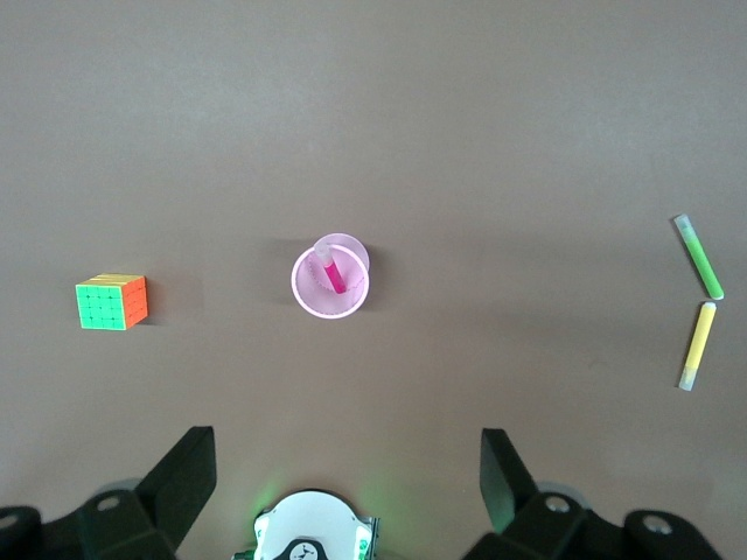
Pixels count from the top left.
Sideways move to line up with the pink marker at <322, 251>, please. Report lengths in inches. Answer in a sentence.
The left/right gap between the gripper fingers and the pink marker at <322, 251> measures 2.0 inches left.
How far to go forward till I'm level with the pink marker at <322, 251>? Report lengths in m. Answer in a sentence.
Depth-wise, along the approach, the pink marker at <322, 251> lies in front of the fingers by 0.351 metres.
